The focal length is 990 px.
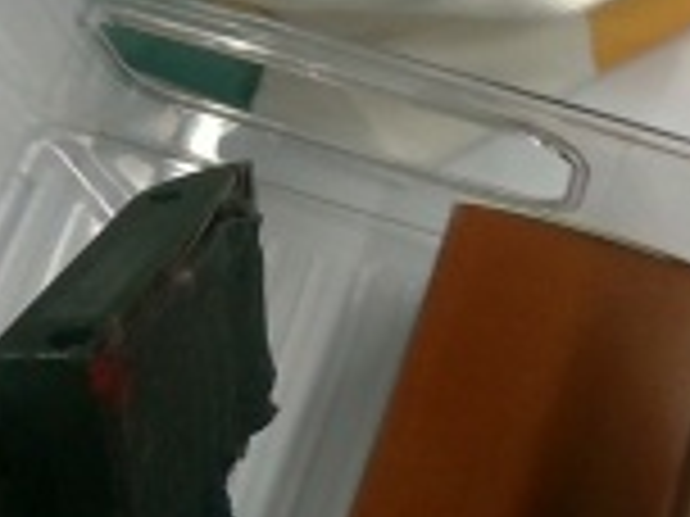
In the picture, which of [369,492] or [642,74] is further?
[642,74]

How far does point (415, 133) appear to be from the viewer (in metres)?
0.21

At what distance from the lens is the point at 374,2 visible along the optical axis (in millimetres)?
148

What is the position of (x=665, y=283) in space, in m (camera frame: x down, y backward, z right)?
(0.004, -0.145, 0.049)

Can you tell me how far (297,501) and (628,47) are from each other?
11.9cm

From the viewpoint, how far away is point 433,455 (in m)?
0.14

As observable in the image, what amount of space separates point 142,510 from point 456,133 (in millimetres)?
152

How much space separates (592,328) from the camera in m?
0.14

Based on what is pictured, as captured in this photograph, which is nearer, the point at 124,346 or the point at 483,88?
the point at 124,346

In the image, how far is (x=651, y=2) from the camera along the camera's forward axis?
20.2 centimetres

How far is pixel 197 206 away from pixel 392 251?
0.12 metres

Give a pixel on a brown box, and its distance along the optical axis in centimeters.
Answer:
(524, 478), 14.1 centimeters

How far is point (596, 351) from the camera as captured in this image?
0.472 ft

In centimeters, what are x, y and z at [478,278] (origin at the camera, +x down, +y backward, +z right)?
(0.3, -14.9, 2.1)

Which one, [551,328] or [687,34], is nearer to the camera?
[551,328]

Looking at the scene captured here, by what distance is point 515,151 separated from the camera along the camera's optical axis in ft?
0.71

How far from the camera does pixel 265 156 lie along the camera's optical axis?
226mm
